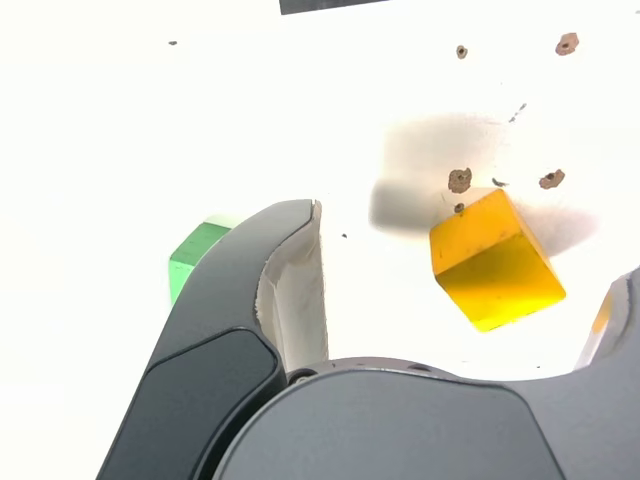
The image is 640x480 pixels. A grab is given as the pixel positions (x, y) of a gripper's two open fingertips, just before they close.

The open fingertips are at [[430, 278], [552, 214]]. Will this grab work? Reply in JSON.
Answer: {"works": true}

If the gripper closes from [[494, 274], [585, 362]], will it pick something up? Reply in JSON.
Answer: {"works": false, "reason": "finger_hits_object"}

